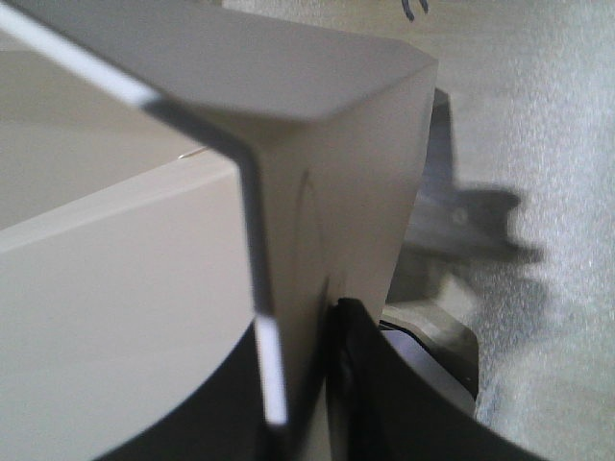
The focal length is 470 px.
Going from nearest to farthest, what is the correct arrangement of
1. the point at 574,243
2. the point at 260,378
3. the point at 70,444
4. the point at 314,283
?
the point at 260,378
the point at 314,283
the point at 70,444
the point at 574,243

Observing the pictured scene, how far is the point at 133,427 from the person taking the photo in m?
0.256

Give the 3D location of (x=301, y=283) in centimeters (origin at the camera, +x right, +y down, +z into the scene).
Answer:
(-0.1, 1.3, 9.3)

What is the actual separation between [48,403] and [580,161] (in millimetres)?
630

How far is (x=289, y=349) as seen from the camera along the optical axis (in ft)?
0.277

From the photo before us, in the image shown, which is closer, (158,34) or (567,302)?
(158,34)

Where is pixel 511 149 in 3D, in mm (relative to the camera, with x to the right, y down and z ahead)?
(280, -90, 660)

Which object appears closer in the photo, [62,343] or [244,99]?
[244,99]

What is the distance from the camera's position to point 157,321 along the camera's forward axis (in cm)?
28.9

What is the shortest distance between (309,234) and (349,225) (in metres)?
0.035

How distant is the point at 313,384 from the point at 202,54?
0.252 feet

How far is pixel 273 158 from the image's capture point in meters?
0.072

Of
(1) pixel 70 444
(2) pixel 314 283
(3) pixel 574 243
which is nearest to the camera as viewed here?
(2) pixel 314 283

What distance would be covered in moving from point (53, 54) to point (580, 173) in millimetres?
668

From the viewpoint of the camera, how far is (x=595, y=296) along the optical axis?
0.616 metres

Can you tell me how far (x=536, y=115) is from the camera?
0.641 metres

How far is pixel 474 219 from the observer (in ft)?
2.290

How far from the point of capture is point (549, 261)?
0.645 meters

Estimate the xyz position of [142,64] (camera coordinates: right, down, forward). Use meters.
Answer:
(-0.029, -0.026, 0.083)

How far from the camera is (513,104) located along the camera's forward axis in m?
0.653

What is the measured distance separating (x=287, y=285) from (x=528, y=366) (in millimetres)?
688

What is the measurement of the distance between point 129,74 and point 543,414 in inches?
29.31

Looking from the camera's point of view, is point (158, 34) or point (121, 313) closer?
point (158, 34)
